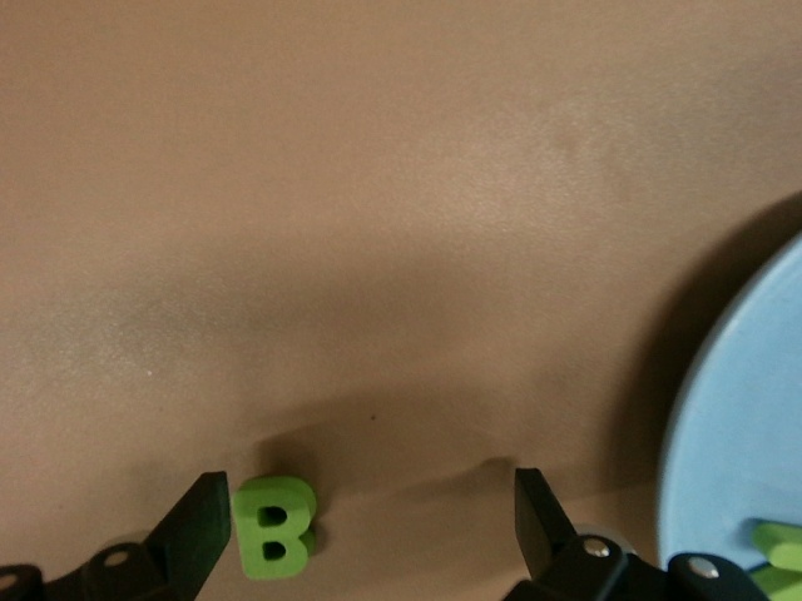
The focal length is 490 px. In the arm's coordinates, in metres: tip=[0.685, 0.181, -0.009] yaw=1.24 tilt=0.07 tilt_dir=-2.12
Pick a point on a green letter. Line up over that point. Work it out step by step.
Green letter: pixel (780, 547)
Going straight down, the gripper lands at: (372, 478)
Offset right in the picture: about 0.125 m
Offset up in the picture: about -0.014 m
Picture right, in the arm's axes = (cos(yaw), sin(yaw)) = (cos(1.24), sin(1.24)) = (0.325, 0.946)
Picture up, in the arm's axes = (-sin(yaw), cos(yaw)) = (-0.946, 0.325)
Move = offset right * picture right + offset up * picture up = 0.125 * (0.325, 0.946) + (-0.014) * (-0.946, 0.325) = (0.054, 0.114) m
New position = tip + move = (0.685, 0.181) + (0.054, 0.114) = (0.739, 0.295) m
Length of the move = sqrt(0.054^2 + 0.114^2) = 0.126 m
Lined up already (within 0.02 m)? 0.126 >= 0.02, so no
